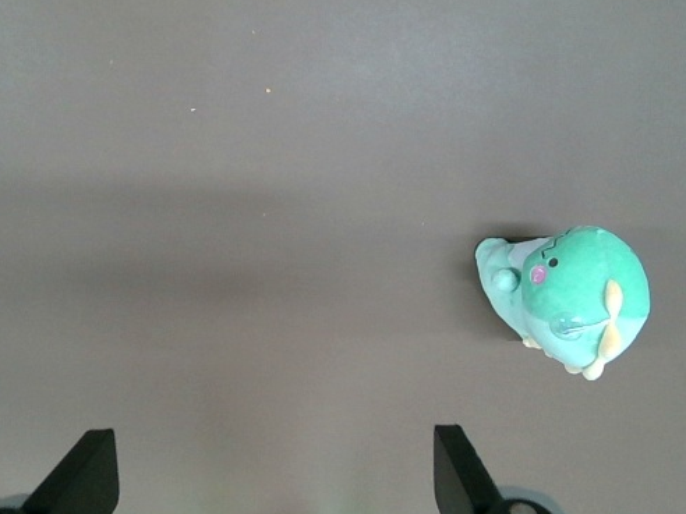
depth at the spot at pixel (636, 166): 60.6 cm
closer one (the spot at pixel (596, 272), the spot at pixel (317, 287)): the spot at pixel (596, 272)
sensor-to-spot at pixel (437, 82) distance: 57.3 cm
the spot at pixel (176, 496) distance to camera: 69.0 cm
estimated 3D distance, the spot at pixel (317, 287) to the spot at pixel (636, 166): 37.8 cm
real distance the spot at pixel (176, 496) to the spot at pixel (437, 82): 59.8 cm
